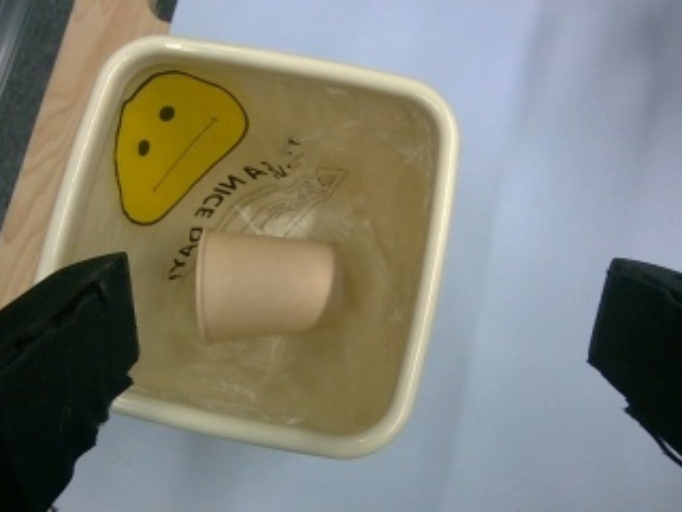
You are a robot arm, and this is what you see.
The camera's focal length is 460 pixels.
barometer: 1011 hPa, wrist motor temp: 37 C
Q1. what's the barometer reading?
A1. 1011 hPa

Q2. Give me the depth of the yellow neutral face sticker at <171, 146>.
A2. 240 millimetres

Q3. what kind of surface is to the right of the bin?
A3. a plain pale bluish-white surface

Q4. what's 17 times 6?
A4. 102

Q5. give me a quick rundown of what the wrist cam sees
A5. A cream-rimmed square bin lined with a clear plastic bag sits on a pale surface, with a tan cup lying on its side in it. The bag has a yellow face and some mirrored black lettering printed on it. Dark gripper fingers show at the left and right edges, and there's some light wood at the upper left.

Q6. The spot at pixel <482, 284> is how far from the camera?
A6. 329 millimetres

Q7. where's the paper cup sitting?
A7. inside the cream-rimmed bin

